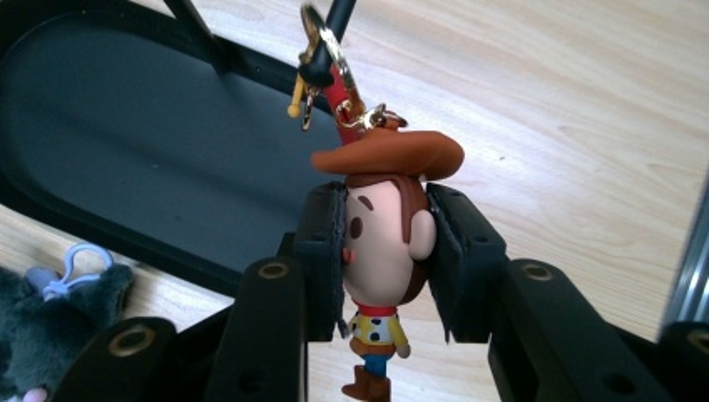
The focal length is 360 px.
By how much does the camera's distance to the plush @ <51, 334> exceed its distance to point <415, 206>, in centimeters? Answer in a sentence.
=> In this image, the plush @ <51, 334> is behind point <415, 206> by roughly 12.2 centimetres.
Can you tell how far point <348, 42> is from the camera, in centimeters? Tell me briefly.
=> The camera depth at point <348, 42> is 27.2 centimetres.
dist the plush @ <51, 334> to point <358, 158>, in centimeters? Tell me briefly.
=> Straight-line distance, the plush @ <51, 334> to point <358, 158>: 23.6 centimetres.
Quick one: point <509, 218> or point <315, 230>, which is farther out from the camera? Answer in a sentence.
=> Comparing point <509, 218> and point <315, 230>, the more distant object is point <509, 218>.
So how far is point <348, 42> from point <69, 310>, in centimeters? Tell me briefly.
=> The distance separating point <348, 42> and point <69, 310> is roughly 25.9 centimetres.
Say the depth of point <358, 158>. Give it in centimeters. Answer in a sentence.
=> The distance between the camera and point <358, 158> comes out to 9.1 centimetres.
